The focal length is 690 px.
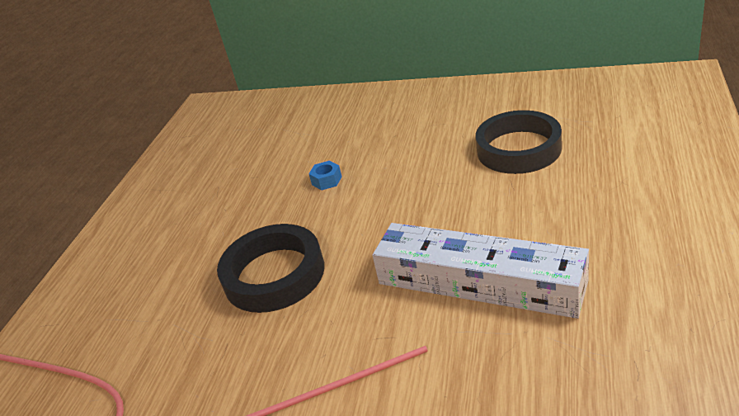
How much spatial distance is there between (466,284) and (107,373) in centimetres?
33.9

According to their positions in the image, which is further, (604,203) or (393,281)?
(604,203)

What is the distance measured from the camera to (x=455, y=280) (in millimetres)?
619

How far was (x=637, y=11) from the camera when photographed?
103.5cm

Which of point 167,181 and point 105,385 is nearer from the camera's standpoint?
point 105,385

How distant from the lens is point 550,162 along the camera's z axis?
30.13 inches

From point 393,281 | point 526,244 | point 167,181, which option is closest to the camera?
point 526,244

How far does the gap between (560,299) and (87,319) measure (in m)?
0.465

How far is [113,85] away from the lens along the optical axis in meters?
2.769

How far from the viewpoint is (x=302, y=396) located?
0.570 m

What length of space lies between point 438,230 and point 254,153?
13.56 inches

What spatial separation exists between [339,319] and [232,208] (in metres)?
0.241

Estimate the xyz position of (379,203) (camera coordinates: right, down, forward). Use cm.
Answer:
(1.1, -0.5, 76.8)

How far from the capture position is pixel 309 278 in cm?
66.7

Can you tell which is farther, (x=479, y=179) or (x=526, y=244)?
(x=479, y=179)

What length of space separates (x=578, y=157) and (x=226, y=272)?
0.401m

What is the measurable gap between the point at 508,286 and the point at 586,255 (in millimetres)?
70

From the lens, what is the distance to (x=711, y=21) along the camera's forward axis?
89.88 inches

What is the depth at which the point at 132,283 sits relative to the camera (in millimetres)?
736

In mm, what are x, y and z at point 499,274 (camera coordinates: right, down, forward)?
(111, 57, 592)

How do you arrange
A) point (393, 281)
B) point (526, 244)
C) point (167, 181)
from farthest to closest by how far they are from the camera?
1. point (167, 181)
2. point (393, 281)
3. point (526, 244)

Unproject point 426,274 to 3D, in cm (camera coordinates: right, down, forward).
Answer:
(5.2, 6.0, 62.9)

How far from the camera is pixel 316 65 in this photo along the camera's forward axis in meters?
1.205
